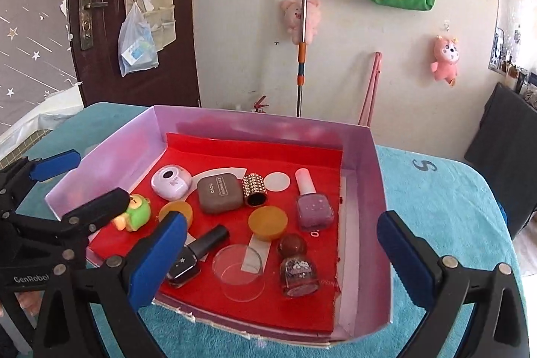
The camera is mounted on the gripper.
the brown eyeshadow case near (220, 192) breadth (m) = 0.048
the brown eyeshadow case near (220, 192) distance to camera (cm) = 23.7
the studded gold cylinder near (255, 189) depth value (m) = 0.235
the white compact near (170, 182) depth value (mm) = 238
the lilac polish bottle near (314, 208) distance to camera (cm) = 21.6
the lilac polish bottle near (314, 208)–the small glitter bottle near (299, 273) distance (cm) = 7.4
